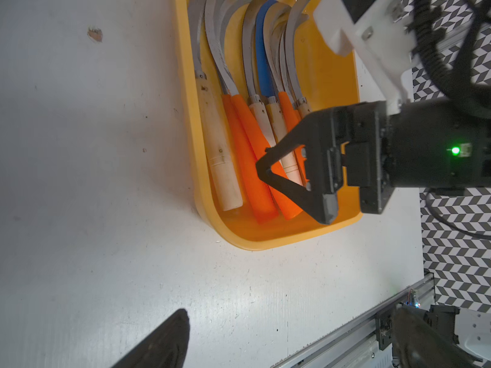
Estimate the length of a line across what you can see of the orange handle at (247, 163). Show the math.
Actual size ≈ 14.8 cm
Opposite edges: (222, 96), (268, 220)
Apparent size = √((268 - 222)² + (220 - 96)²) = 132 px
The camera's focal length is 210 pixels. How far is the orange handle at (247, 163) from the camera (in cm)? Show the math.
Distance = focal length · actual size / apparent size = 210 · 14.8 / 132 = 23.5 cm
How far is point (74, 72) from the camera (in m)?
0.163
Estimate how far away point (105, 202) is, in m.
0.170
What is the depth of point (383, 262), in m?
0.475
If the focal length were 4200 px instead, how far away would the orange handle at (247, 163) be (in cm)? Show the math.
Distance = focal length · actual size / apparent size = 4200 · 14.8 / 132 = 470.9 cm
